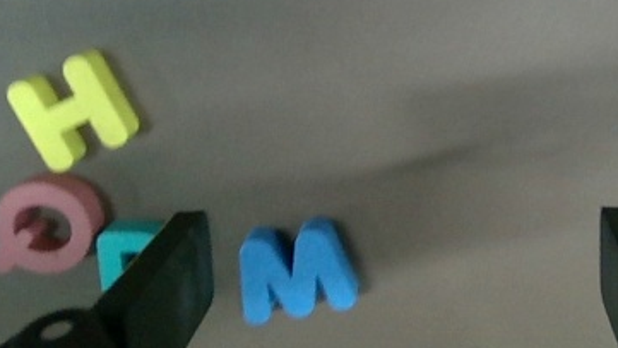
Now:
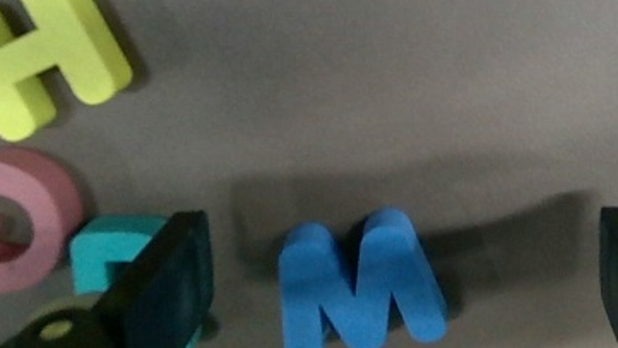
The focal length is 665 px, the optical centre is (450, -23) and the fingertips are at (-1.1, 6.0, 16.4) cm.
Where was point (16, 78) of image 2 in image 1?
[61, 129]
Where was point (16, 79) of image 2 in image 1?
[61, 130]
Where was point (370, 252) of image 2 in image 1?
[302, 249]
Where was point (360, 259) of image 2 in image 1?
[295, 253]
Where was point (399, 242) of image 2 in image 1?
[323, 242]
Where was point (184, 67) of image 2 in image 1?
[176, 117]
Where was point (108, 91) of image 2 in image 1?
[123, 138]
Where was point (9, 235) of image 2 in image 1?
[54, 233]
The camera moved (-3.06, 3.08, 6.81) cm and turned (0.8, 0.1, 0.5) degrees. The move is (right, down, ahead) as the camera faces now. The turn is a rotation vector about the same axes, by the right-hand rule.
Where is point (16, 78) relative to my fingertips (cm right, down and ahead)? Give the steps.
In image 1: (61, 129)
Lens distortion: small
Without the rotation = (61, 129) rotated by (-0.8, -0.1, -0.5) degrees = (60, 142)
Disparity in y = 142 - 78 = 64 px
Pixels from centre = 142 - (-23) = 165 px
Depth = (focal length * move down - pixels from centre * move ahead) / disparity = (665 * 3.08 - 165 * 6.81) / 64 = (2048.2 - 1123.65) / 64 = 924.55 / 64 = 14.4 cm
Right of the camera = (x - centre x) * depth / focal length = (16 - 450) * 14.4 / 665 = -9.4 cm
Down from the camera = (y - centre y) * depth / focal length = (78 - (-23)) * 14.4 / 665 = 2.2 cm
Offset = (right, down, depth) - fingertips = (-9.4, 2.2, 14.4) - (-1.1, 6.0, 16.4) = (-8.3, -3.8, -2.0) cm
Between the fingers? no
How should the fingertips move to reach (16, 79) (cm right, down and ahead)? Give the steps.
In image 1: (61, 130)
Lens distortion: small
Without the rotation = (61, 130) rotated by (-0.8, -0.1, -0.5) degrees = (60, 143)
Disparity in y = 143 - 79 = 64 px
Pixels from centre = 143 - (-23) = 166 px
Depth = (focal length * move down - pixels from centre * move ahead) / disparity = (665 * 3.08 - 166 * 6.81) / 64 = (2048.2 - 1130.46) / 64 = 917.74 / 64 = 14.3 cm
Right of the camera = (x - centre x) * depth / focal length = (16 - 450) * 14.3 / 665 = -9.3 cm
Down from the camera = (y - centre y) * depth / focal length = (79 - (-23)) * 14.3 / 665 = 2.2 cm
Offset = (right, down, depth) - fingertips = (-9.3, 2.2, 14.3) - (-1.1, 6.0, 16.4) = (-8.2, -3.8, -2.1) cm
Between the fingers? no
